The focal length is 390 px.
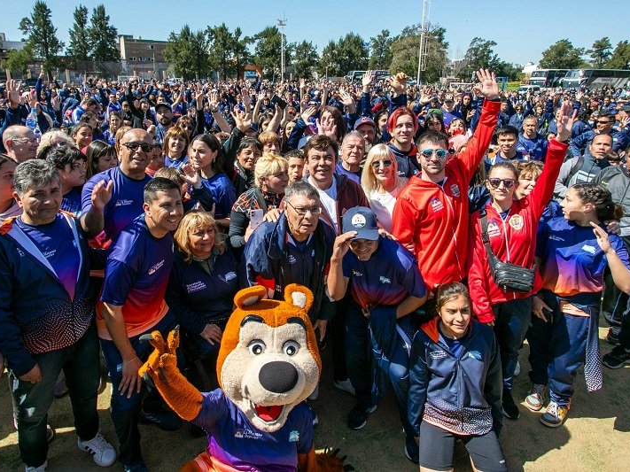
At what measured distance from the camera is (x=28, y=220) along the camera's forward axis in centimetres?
252

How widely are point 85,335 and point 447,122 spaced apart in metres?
9.26

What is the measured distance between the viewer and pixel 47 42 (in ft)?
254

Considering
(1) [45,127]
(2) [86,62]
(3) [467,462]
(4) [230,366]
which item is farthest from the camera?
(2) [86,62]

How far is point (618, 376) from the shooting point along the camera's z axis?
13.6 feet

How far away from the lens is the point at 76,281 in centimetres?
266

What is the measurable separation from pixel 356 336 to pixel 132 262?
1.83 m

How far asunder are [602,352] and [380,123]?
4.73 meters

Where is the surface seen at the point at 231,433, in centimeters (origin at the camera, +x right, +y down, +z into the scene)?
(-48, 115, 231)

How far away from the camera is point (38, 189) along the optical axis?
2458 mm

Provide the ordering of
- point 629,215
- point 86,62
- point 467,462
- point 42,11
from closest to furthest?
1. point 467,462
2. point 629,215
3. point 86,62
4. point 42,11

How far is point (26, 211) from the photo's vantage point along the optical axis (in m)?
2.50

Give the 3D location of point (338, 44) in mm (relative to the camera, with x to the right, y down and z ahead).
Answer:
(4640, -36631, 75064)

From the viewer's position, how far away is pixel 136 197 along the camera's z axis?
352cm

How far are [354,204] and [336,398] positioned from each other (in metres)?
1.91

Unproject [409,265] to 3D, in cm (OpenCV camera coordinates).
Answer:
(71, 22, 291)

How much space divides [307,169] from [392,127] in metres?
1.27

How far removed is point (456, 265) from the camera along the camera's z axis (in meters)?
3.22

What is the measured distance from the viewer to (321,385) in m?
4.02

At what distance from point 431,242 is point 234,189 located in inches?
87.0

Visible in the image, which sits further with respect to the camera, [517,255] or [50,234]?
[517,255]

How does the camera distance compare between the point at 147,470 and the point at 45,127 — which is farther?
the point at 45,127

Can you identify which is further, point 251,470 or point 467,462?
point 467,462
